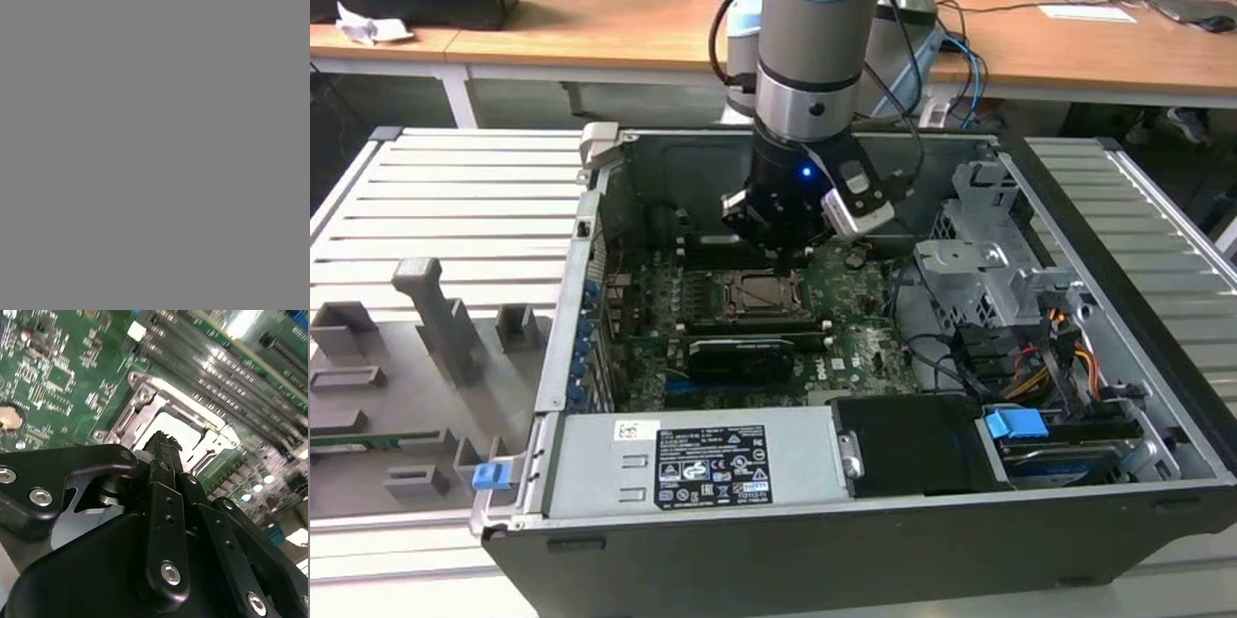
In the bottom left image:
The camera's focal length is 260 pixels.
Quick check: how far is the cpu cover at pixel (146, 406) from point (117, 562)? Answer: 5 in.
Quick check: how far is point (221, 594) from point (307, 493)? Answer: 7 in.
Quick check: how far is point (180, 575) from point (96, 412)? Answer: 6 in.
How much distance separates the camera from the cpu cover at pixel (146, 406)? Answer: 7 in.
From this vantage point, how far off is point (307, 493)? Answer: 9 in.
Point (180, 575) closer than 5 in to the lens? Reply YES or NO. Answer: YES.
